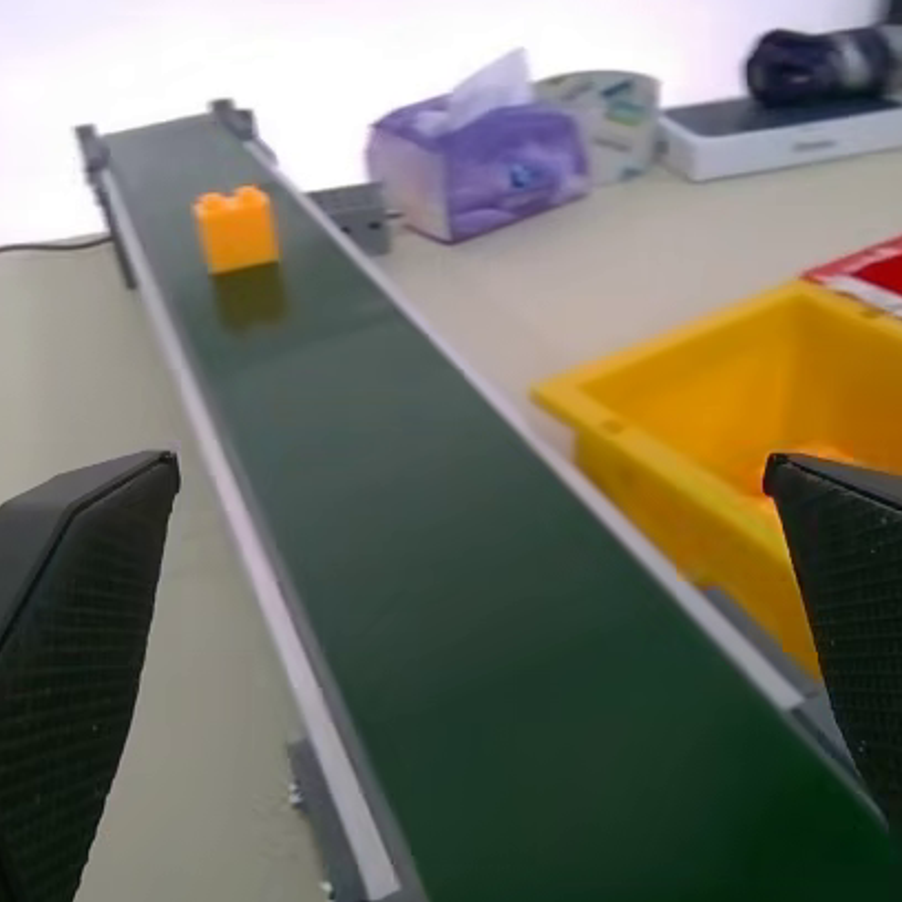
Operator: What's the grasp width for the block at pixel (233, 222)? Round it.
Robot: My estimate is 3 centimeters.
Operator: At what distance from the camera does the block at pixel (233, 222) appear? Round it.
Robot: Depth: 37 centimeters.
